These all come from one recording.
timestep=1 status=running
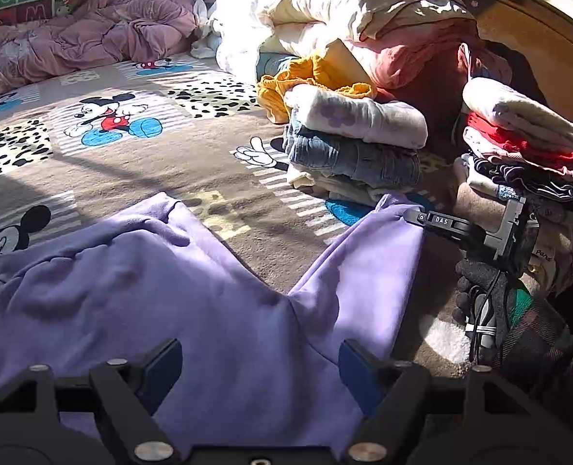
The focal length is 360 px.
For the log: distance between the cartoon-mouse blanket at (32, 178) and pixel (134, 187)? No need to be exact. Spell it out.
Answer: Twenty-three centimetres.
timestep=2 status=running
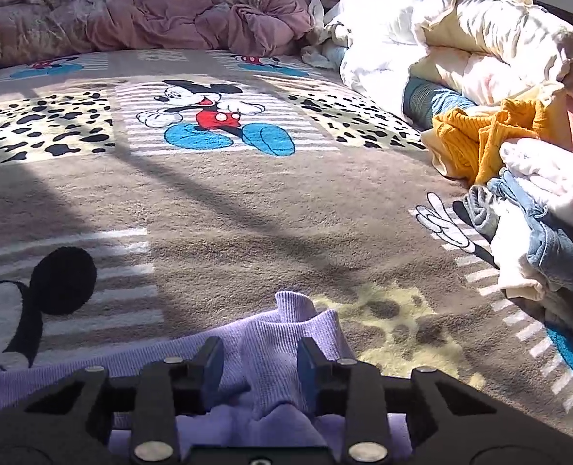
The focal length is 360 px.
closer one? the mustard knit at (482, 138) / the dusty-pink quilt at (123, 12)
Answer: The mustard knit.
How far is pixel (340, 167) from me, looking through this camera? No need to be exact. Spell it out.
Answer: Forty-nine centimetres.
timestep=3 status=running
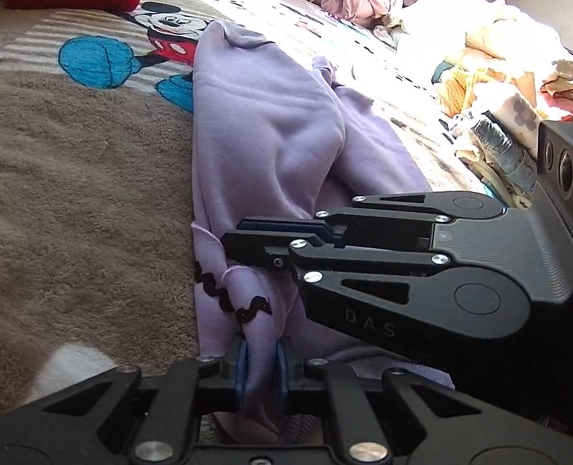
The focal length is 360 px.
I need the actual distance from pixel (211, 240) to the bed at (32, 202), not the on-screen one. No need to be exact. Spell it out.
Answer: Ten centimetres.
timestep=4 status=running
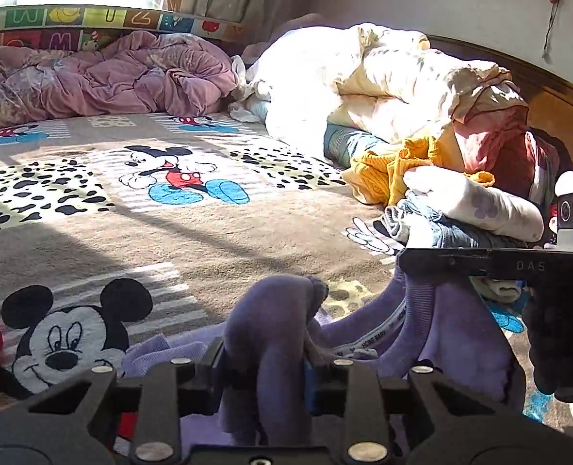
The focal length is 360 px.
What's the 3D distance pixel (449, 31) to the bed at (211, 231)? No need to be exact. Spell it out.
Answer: One hundred forty-one centimetres.
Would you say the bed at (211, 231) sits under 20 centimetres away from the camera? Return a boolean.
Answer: False
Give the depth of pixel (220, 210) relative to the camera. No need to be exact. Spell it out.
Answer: Fifty-nine centimetres.
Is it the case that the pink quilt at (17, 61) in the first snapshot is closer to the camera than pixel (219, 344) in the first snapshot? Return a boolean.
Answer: False
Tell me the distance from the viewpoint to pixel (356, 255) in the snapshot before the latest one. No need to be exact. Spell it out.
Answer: Fourteen centimetres.
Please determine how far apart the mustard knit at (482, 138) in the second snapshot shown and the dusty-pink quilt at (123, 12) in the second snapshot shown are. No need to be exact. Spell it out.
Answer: One hundred five centimetres.
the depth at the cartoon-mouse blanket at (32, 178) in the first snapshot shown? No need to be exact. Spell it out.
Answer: Fifty-five centimetres.
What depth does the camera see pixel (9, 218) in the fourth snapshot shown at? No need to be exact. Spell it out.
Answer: Forty-three centimetres.
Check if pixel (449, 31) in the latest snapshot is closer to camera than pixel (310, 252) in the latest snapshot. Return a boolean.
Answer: False
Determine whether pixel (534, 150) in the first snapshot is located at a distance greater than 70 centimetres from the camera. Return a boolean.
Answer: False
